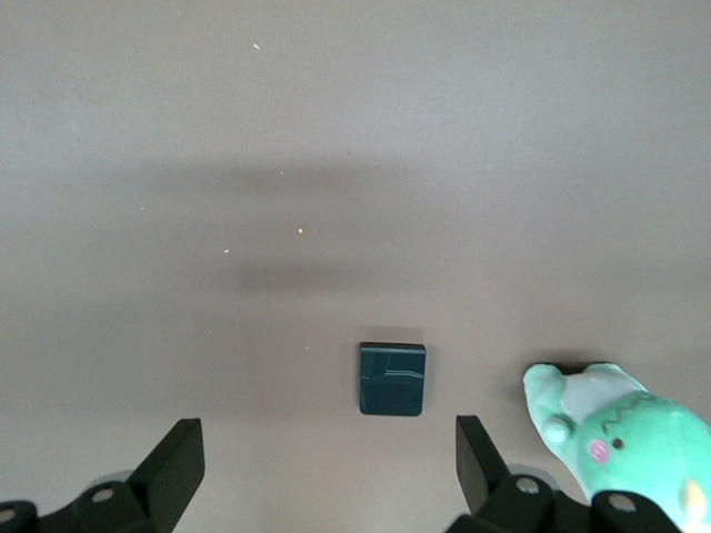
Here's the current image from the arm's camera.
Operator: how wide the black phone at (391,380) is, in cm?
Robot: approx. 7.1 cm
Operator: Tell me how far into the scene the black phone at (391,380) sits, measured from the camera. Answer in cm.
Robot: approx. 47.4 cm
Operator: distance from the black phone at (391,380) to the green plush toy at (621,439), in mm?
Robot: approx. 222 mm
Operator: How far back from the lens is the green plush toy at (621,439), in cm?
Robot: approx. 32.3 cm
